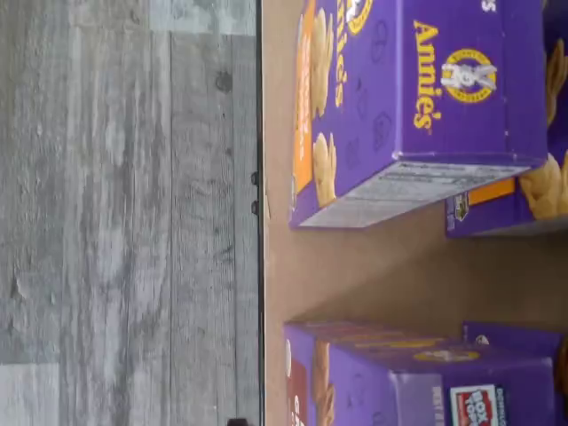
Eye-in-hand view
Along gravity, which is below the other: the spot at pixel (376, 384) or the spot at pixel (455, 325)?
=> spot at pixel (455, 325)
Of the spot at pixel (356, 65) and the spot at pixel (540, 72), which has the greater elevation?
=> spot at pixel (540, 72)
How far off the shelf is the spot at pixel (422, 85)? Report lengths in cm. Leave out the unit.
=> 20.1
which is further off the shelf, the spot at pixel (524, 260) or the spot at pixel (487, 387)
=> spot at pixel (487, 387)
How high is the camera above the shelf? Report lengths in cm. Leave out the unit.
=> 34.2
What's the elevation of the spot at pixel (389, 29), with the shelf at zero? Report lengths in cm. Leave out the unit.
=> 19.5
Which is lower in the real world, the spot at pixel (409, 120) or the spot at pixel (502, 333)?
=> spot at pixel (502, 333)
